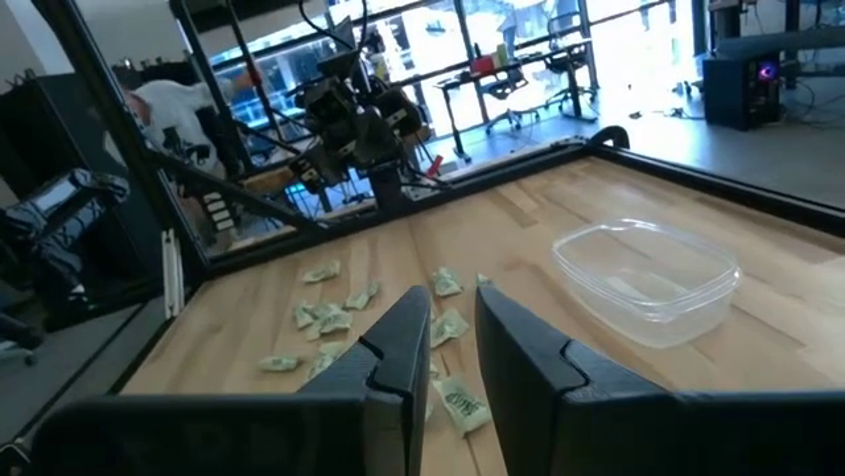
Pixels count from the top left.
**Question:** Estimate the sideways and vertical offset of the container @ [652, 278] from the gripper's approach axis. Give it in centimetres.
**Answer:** 20 right, 12 down

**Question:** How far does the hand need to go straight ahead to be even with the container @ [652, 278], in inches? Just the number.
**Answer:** 10

